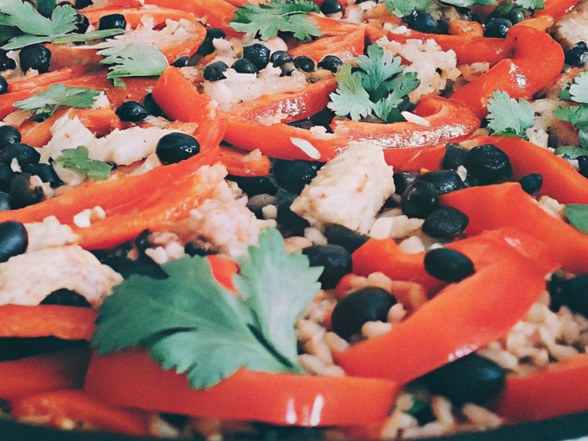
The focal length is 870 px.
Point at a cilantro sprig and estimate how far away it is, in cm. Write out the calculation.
Pixel: (214, 315)
Endpoints: (92, 338), (320, 289)
Span in the image = √((320 - 92)² + (338 - 289)²) = 233 px
True span ≈ 4.0 cm
Distance from the camera = focal length · true span / span in the image = 870 · 4.0 / 233 = 14.9 cm
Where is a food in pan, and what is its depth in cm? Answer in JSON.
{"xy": [279, 189], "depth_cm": 21.5}
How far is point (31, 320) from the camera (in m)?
0.160
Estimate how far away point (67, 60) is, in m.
0.255
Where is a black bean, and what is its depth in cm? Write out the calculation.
Pixel: (467, 380)
Endpoints: (421, 381), (506, 378)
Span in the image = √((506 - 421)² + (381 - 378)²) = 85 px
True span ≈ 1.5 cm
Distance from the camera = focal length · true span / span in the image = 870 · 1.5 / 85 = 15.4 cm
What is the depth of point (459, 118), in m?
0.232
